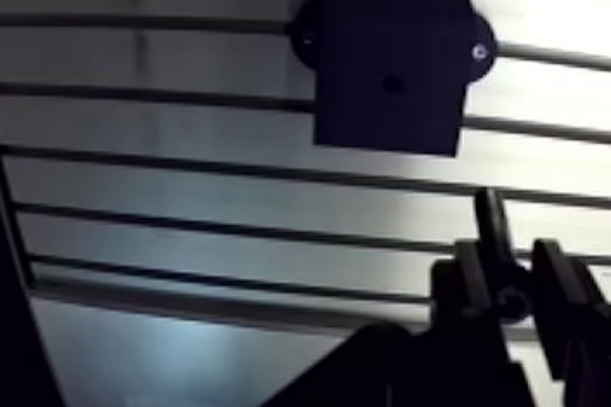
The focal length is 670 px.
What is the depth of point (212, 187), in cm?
44.0
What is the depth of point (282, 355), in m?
0.512
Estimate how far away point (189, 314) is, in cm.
49.4
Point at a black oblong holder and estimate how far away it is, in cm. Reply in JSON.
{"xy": [392, 37], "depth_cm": 30.7}
